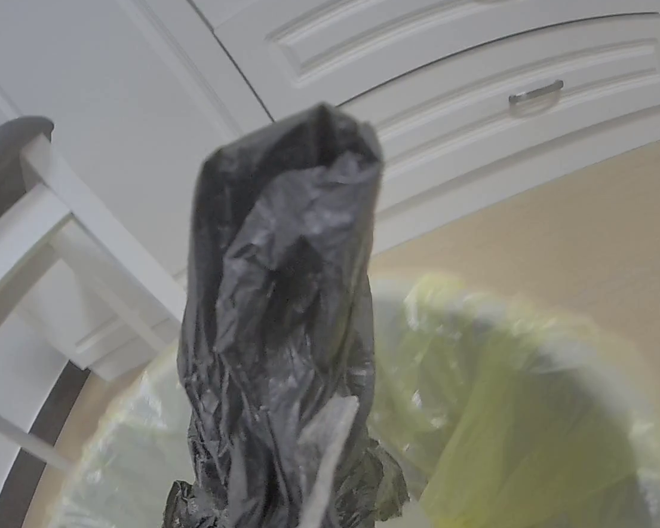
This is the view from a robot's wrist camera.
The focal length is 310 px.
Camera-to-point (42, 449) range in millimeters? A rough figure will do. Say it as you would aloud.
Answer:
Three hundred fifty-five millimetres.
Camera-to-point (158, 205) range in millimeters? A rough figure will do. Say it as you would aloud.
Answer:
Four hundred eighty-nine millimetres.
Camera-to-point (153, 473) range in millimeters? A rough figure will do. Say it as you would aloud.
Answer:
One hundred sixteen millimetres.
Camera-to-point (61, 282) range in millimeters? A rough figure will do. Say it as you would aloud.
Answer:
Five hundred twenty-three millimetres.
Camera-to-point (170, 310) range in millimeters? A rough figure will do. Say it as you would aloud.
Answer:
Two hundred sixty-eight millimetres.
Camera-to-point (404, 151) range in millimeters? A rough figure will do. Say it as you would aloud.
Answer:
Four hundred ninety-one millimetres.
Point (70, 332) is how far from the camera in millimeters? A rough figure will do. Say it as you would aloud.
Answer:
Six hundred millimetres.
